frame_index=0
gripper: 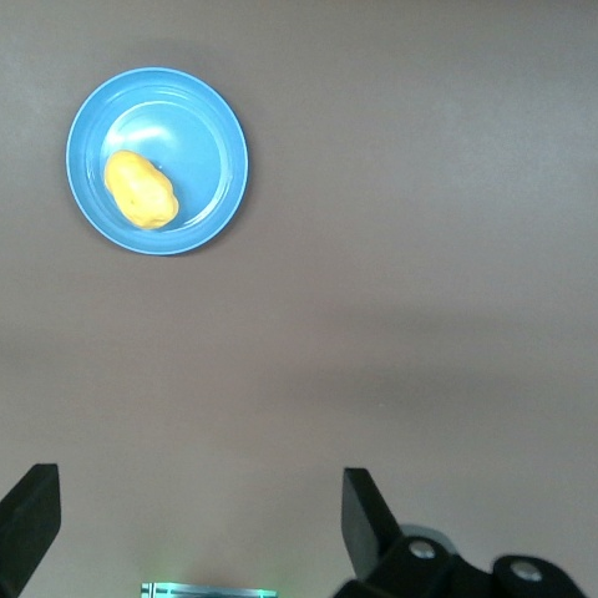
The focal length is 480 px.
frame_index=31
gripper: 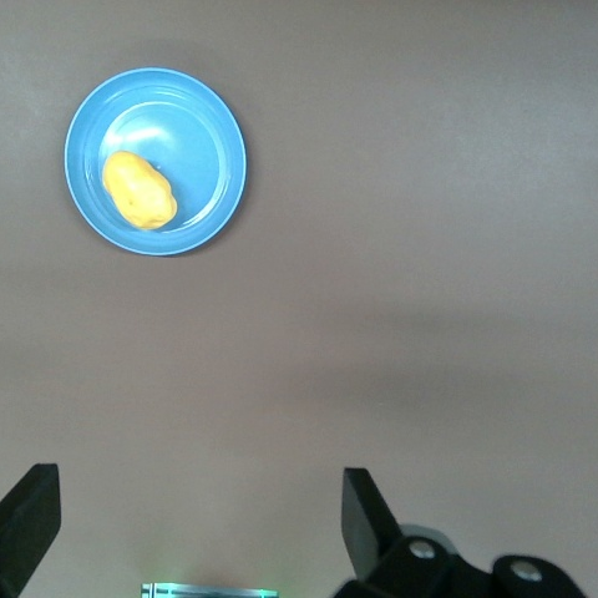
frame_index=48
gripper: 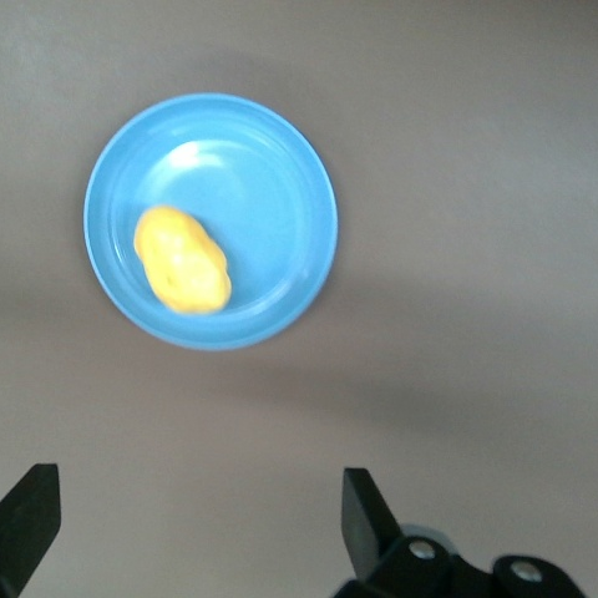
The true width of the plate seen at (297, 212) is 20.0 cm.
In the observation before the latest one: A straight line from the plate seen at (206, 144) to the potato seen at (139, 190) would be 9.6 cm long.
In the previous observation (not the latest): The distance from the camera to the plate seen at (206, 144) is 54.1 cm.
